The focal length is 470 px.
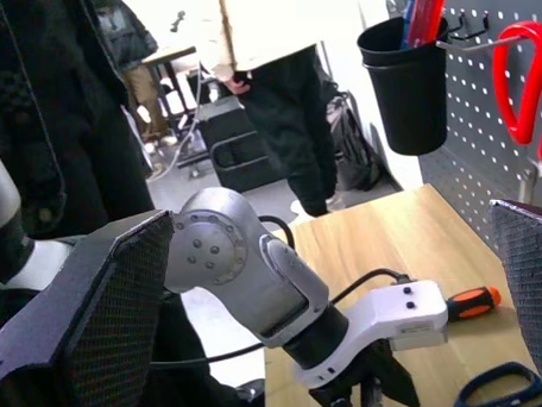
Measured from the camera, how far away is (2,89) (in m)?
0.52

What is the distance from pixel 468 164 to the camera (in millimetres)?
559

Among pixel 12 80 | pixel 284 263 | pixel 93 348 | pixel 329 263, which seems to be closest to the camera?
pixel 93 348

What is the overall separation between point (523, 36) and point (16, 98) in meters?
0.50

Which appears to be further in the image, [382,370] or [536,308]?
[382,370]

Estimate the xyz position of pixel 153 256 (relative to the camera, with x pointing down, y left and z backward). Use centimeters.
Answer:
(1.0, 2.2, -9.1)

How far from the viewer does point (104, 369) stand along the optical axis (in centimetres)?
6.9

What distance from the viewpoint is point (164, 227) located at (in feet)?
0.32

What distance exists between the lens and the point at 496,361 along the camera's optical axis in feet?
1.35

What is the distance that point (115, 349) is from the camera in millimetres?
72

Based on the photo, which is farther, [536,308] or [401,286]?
[401,286]

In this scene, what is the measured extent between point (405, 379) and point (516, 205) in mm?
303

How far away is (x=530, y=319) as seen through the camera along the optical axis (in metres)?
0.09

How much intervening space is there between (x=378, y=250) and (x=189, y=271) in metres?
0.36

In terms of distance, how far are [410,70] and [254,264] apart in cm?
21.6

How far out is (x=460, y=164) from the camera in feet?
1.93

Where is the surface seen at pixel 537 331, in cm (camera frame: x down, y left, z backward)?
(2.4, -5.0, -8.6)

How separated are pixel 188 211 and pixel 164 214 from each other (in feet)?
0.74

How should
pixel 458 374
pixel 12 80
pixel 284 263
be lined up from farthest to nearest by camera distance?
1. pixel 12 80
2. pixel 458 374
3. pixel 284 263

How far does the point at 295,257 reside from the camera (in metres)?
0.34

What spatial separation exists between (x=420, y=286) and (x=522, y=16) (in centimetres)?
21.3

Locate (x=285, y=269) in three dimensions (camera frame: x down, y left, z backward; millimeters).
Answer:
(46, -11, -329)

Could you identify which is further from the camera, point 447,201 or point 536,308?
point 447,201
